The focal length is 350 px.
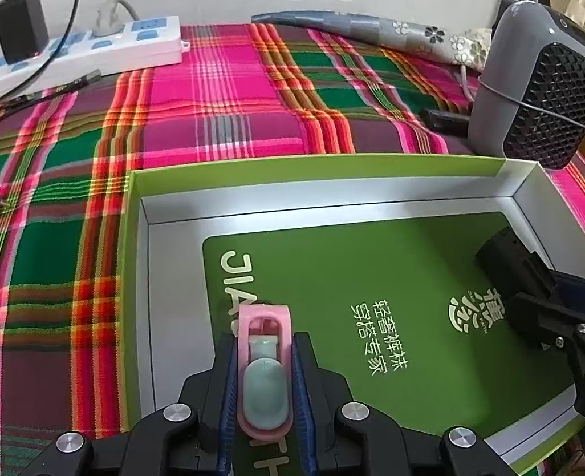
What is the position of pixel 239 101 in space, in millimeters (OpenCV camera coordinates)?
(-37, -98, 236)

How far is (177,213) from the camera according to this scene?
154mm

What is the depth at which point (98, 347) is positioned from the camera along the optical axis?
119 millimetres

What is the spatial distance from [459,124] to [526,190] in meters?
0.080

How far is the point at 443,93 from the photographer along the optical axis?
30.2 centimetres

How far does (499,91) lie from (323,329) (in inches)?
7.51

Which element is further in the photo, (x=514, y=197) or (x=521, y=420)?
(x=514, y=197)

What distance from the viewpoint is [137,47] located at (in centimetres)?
24.0

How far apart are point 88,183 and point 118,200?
0.025 metres

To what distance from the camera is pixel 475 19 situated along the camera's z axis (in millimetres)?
531

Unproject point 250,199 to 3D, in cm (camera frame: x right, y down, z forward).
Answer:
(-1.9, -1.8, 15.9)

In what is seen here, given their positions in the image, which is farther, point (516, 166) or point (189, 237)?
point (516, 166)

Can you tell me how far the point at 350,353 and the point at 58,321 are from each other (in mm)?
123

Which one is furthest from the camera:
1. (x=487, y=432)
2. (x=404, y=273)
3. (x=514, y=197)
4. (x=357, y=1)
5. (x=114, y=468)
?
(x=357, y=1)

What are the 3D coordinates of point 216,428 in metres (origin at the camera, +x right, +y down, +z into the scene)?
(-0.016, 0.043, 0.069)

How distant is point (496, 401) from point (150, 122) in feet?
0.817

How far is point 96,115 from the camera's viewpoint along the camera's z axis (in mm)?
208

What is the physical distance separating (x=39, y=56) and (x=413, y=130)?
12.70 inches

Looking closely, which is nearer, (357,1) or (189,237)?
(189,237)

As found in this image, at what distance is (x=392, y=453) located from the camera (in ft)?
0.201

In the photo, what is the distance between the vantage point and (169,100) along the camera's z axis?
0.746 feet

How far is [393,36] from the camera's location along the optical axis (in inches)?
13.01

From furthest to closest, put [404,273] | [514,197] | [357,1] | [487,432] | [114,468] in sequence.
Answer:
[357,1] > [514,197] > [404,273] > [487,432] > [114,468]
